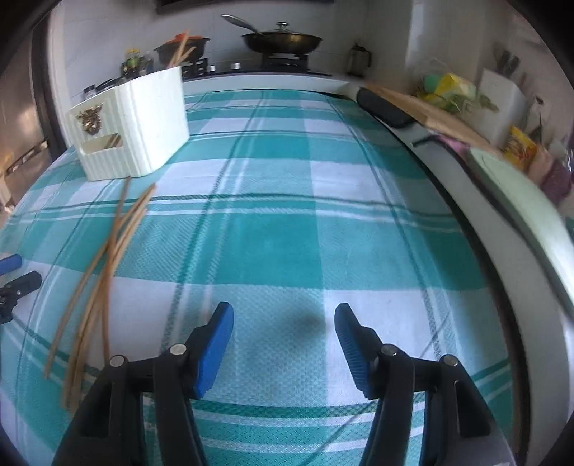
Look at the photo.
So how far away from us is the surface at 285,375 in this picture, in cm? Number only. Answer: 10.8
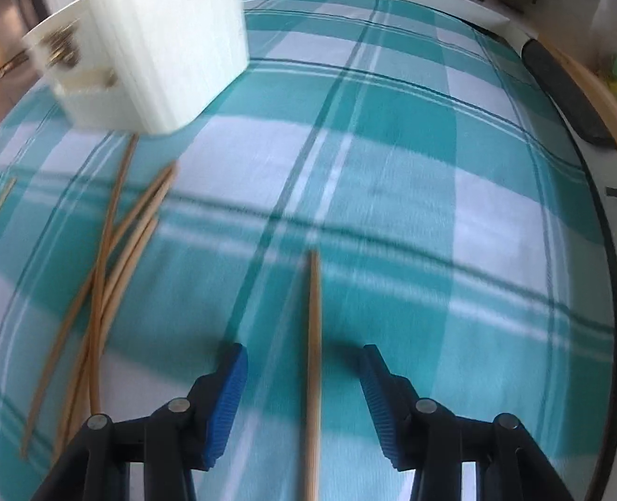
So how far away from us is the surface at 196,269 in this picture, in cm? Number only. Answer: 13.8
